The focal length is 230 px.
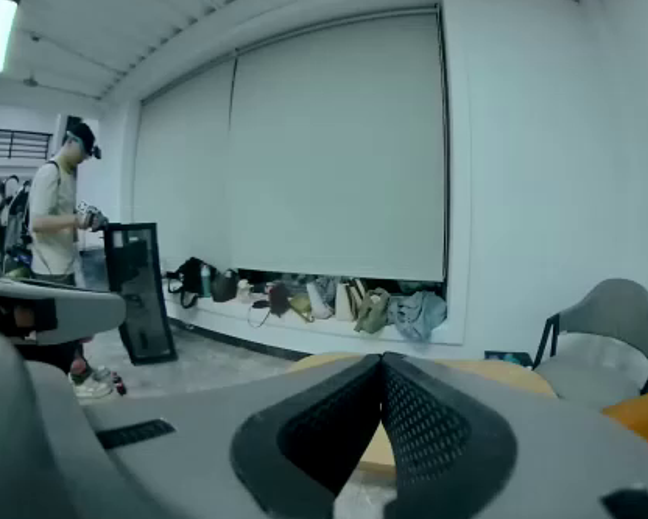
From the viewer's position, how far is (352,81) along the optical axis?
1.407 metres

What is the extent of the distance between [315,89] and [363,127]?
0.506 metres

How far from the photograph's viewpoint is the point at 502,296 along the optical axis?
1088 mm

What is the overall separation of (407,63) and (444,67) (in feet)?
0.859

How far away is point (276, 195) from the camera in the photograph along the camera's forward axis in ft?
5.911

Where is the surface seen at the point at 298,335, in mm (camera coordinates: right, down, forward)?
(-191, 540, 1700)

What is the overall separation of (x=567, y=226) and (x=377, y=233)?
1.174 meters

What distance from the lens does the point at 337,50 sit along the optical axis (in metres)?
1.404

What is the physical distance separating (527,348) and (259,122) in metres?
2.509

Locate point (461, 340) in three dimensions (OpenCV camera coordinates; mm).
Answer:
(793, 506, 1225)

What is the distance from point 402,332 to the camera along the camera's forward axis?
4.390ft

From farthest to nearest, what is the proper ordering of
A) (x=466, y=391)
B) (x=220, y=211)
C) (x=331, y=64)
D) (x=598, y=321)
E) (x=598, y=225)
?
1. (x=220, y=211)
2. (x=331, y=64)
3. (x=598, y=225)
4. (x=598, y=321)
5. (x=466, y=391)

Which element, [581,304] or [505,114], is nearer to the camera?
[581,304]

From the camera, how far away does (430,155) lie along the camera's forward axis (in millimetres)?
1299

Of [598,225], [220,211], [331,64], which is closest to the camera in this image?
[598,225]

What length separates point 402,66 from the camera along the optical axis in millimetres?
1248

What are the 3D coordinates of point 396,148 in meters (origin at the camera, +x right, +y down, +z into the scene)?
(0.447, -0.719, 1.380)

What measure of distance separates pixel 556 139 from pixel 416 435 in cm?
158.0

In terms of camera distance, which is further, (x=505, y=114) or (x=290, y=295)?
(x=290, y=295)

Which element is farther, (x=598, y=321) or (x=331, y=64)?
(x=331, y=64)

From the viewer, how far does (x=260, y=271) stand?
78.85 inches

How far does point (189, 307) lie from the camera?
2.096 metres

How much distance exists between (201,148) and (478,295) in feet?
8.402
